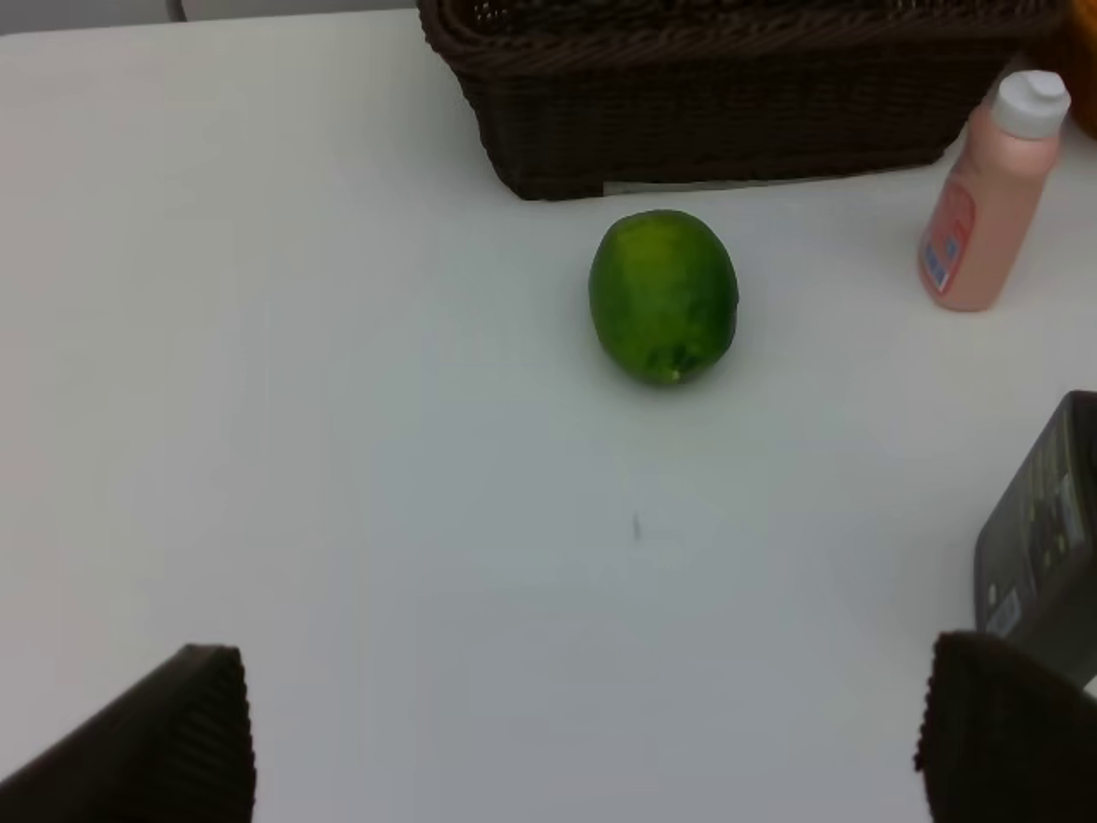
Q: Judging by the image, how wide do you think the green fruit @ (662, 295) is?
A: Probably around 6.1 centimeters.
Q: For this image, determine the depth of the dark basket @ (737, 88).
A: Depth: 46.4 centimeters.
